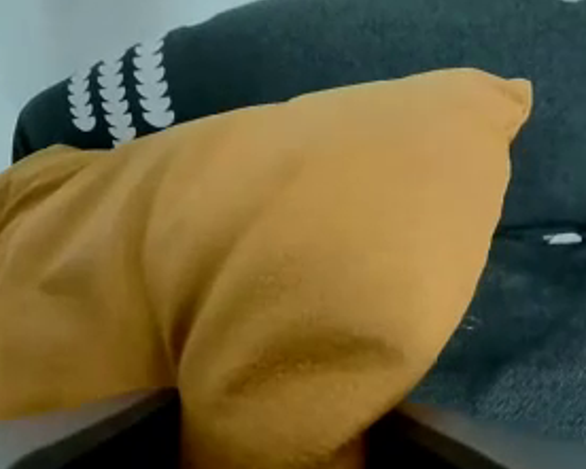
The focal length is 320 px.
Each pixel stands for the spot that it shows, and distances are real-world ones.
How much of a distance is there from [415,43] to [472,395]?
0.308 meters

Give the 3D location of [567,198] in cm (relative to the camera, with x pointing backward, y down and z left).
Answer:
(-29.2, -4.0, -30.1)

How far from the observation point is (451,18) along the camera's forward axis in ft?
0.831

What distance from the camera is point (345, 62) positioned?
0.295 metres

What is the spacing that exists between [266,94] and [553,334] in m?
0.351

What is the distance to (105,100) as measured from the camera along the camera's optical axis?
0.370 m

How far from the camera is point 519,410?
0.187 metres

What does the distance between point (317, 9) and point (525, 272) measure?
1.098 ft

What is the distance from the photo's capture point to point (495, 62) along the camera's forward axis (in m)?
0.258

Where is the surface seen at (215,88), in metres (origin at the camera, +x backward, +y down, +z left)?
(-0.333, -0.165, 0.085)

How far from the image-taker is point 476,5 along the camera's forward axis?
0.242m

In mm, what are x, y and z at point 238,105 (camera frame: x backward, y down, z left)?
(-335, -143, 59)

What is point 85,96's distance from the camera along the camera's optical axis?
375 millimetres

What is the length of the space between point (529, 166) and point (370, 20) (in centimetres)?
21.8

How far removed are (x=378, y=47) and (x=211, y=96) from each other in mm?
186

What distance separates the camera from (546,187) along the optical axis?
11.60 inches

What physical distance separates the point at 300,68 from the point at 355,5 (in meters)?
0.084

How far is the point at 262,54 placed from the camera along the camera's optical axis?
0.309 meters
